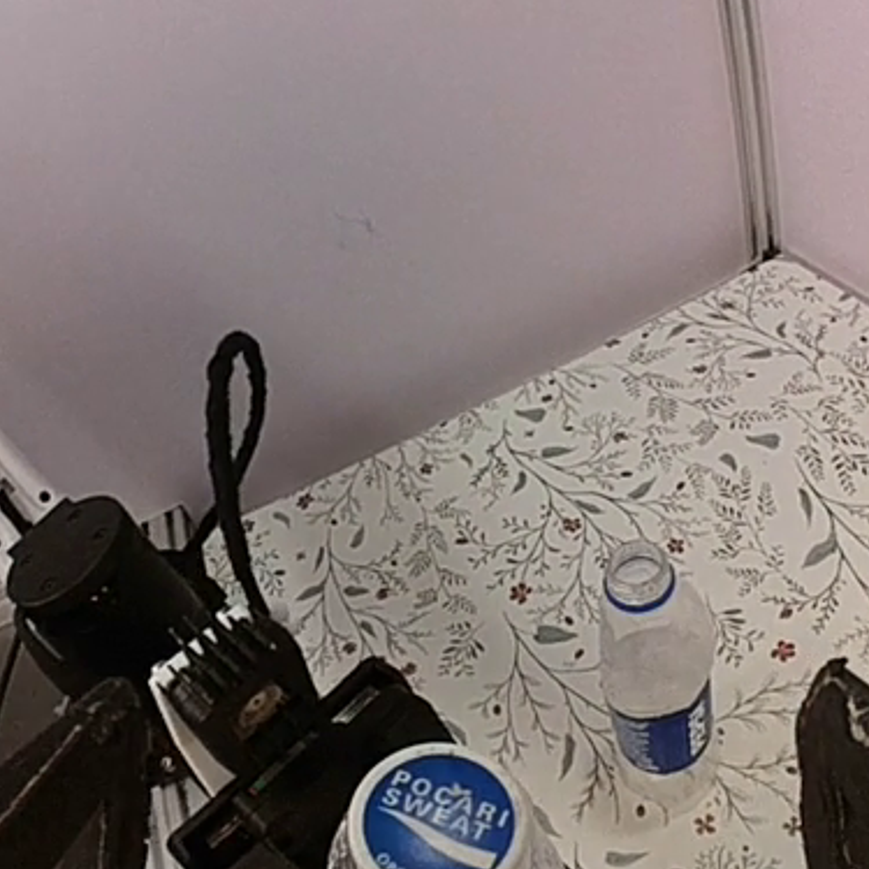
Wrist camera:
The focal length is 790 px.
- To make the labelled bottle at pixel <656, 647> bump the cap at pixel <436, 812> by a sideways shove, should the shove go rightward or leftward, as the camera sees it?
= leftward
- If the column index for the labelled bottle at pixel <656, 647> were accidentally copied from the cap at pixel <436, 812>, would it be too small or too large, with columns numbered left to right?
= too small
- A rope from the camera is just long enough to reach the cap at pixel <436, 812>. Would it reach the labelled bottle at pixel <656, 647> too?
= no
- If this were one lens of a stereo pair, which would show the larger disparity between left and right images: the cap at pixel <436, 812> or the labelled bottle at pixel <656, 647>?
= the cap
